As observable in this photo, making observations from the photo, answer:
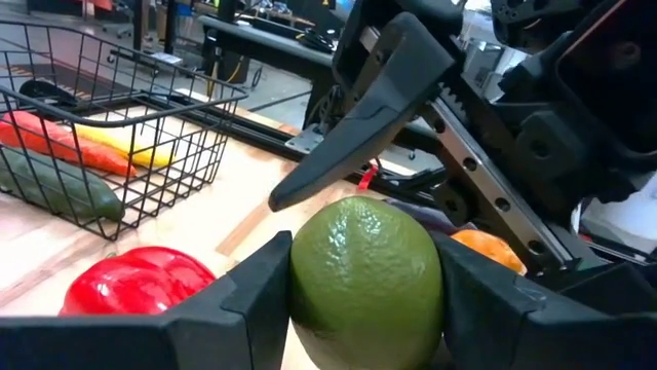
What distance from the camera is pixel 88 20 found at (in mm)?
4823

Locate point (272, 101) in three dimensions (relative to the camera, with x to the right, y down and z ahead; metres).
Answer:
(-0.671, -0.989, 3.789)

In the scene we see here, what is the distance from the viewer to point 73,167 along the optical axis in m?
0.321

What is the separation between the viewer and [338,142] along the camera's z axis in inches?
4.61

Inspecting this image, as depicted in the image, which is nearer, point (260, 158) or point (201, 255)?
point (201, 255)

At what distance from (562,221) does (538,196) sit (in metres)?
0.014

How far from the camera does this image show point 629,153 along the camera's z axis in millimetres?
114

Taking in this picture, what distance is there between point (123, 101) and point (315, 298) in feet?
2.054

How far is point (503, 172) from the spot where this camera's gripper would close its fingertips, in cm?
7.0

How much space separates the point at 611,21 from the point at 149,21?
4.858 metres

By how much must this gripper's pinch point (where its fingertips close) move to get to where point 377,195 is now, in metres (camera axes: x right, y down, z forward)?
(0.066, -0.006, 0.442)

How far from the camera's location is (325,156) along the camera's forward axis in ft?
0.379

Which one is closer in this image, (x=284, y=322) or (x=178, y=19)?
(x=284, y=322)

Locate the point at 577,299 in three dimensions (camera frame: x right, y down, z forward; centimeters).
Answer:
(7.5, 3.4, 10.0)

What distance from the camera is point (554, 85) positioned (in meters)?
0.120

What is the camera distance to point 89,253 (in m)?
0.278

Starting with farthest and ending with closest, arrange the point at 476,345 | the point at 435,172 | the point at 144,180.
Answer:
the point at 435,172
the point at 144,180
the point at 476,345

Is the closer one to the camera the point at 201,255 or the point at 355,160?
the point at 355,160

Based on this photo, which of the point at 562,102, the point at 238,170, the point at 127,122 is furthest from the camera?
the point at 238,170

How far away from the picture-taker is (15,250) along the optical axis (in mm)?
260

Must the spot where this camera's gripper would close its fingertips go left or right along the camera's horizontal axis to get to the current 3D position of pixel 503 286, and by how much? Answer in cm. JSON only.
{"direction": "right", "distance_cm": 2.6}

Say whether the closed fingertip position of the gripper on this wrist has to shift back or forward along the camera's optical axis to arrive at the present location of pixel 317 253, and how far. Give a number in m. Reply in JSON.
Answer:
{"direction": "back", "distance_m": 0.026}

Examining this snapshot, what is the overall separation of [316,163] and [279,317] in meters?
0.051

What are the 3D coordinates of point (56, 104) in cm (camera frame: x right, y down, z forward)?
(-39.1, -11.9, 46.8)

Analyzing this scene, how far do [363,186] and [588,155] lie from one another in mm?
435

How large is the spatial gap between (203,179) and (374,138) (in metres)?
0.359

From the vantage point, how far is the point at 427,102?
13.5 cm
